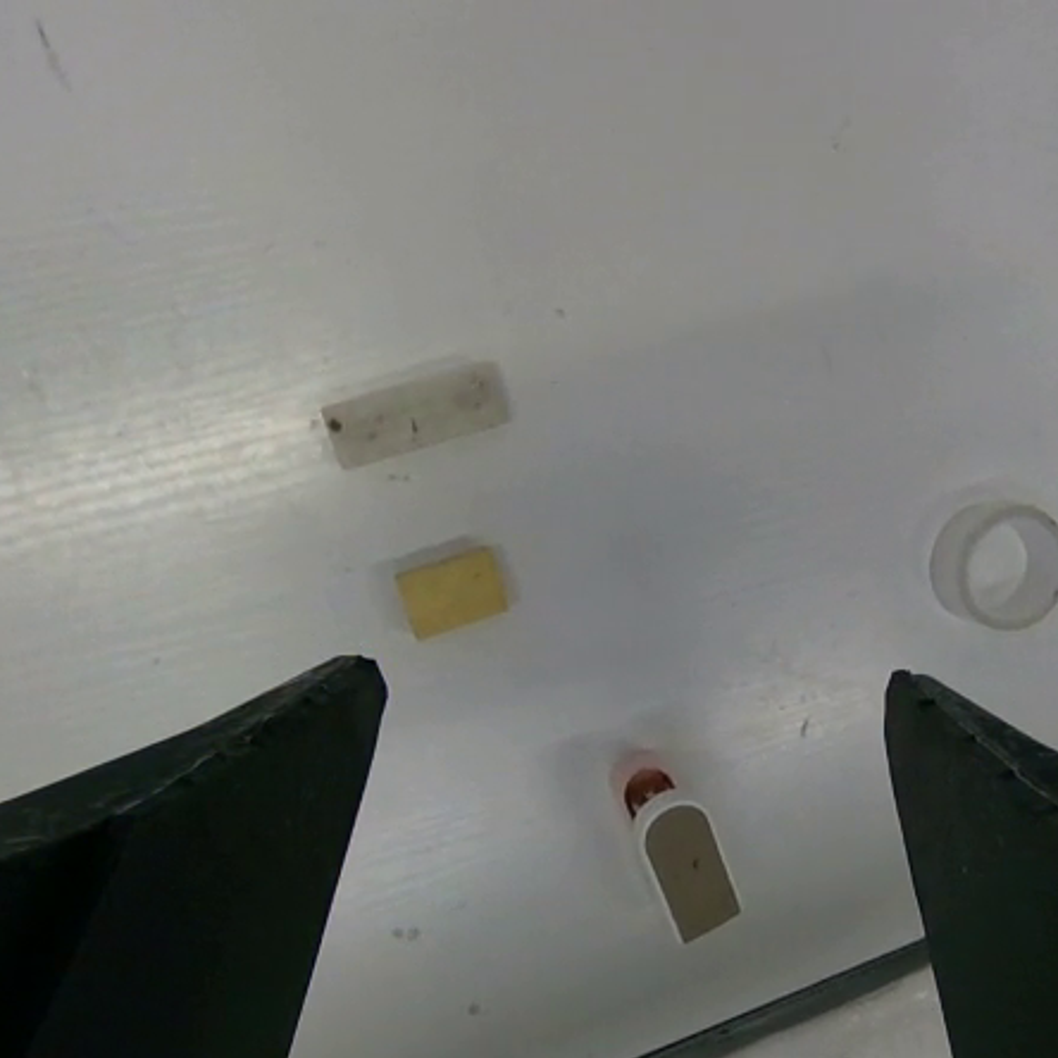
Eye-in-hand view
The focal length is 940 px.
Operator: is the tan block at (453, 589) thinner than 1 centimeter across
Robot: no
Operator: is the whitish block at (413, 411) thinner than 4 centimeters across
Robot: yes
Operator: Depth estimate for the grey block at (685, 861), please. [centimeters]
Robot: about 31.8 centimeters
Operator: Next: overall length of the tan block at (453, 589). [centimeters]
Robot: about 3.5 centimeters
